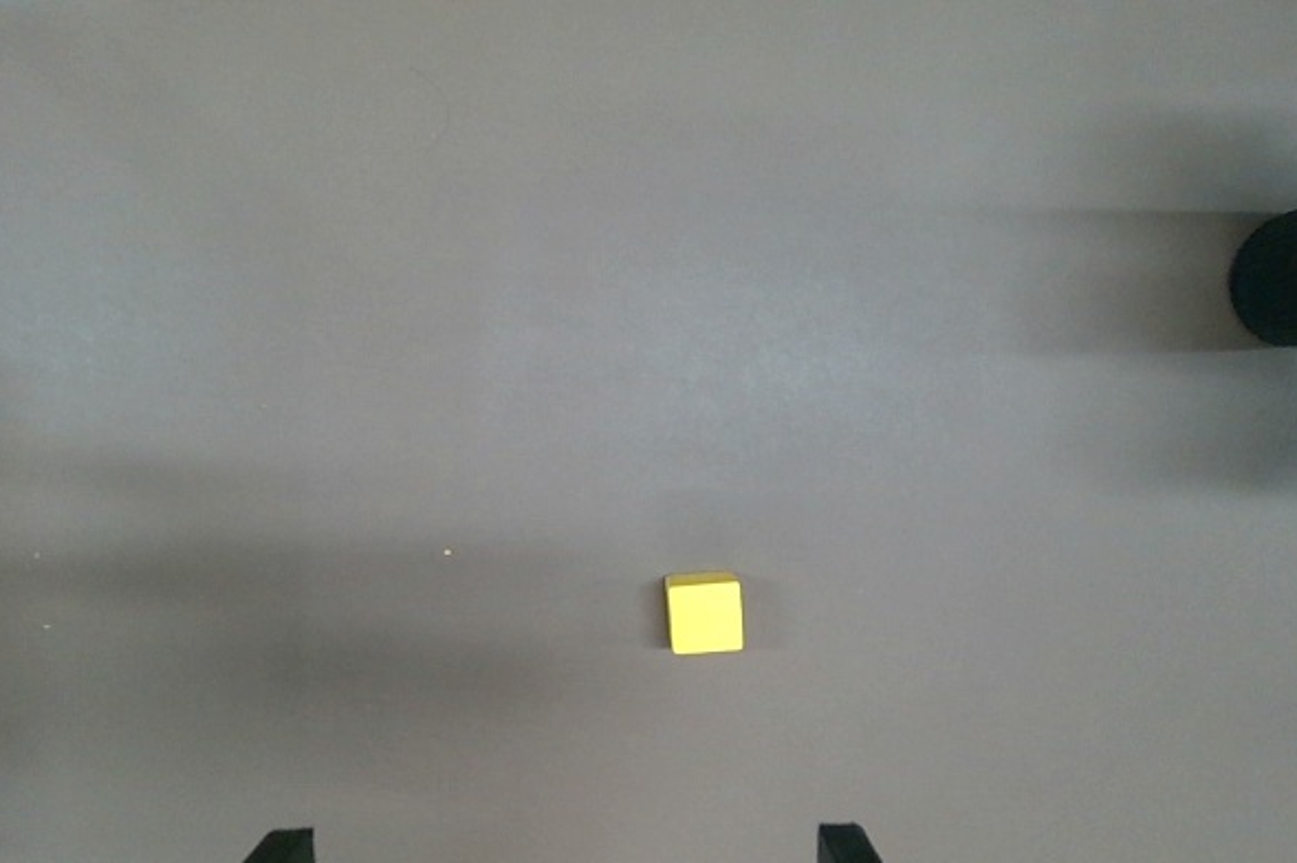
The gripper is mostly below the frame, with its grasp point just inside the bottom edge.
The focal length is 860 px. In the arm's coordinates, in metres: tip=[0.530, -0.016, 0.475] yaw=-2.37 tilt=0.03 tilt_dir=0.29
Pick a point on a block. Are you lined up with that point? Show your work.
Block: at (705, 615)
Spot straight below the gripper: (619, 545)
Offset right in the picture ≈ 0.061 m
Offset up in the picture ≈ -0.044 m
Picture right, in the arm's axes = (cos(yaw), sin(yaw)) = (cos(-2.37), sin(-2.37)) = (-0.717, -0.697)
Picture up, in the arm's axes = (-sin(yaw), cos(yaw)) = (0.697, -0.717)
Move = offset right × picture right + offset up × picture up = 0.061 × (-0.717, -0.697) + (-0.044) × (0.697, -0.717) = (-0.074, -0.011) m
Target = tip + move = (0.530, -0.016) + (-0.074, -0.011) = (0.456, -0.027) m
Length of the move = √((-0.074)² + (-0.011)²) = 0.075 m
Lined up (within 0.02 m)? 0.075 ≥ 0.02, so no
